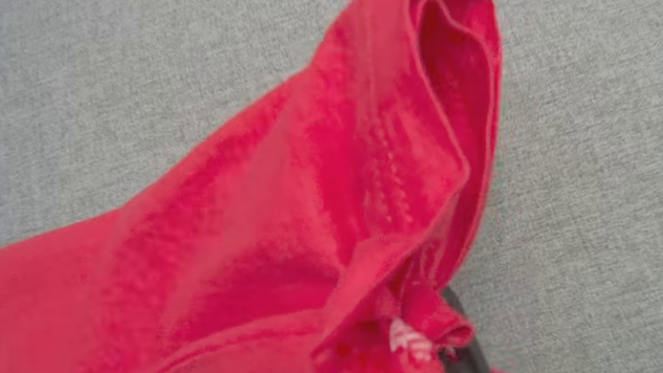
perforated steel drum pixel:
No perforated steel drum in view
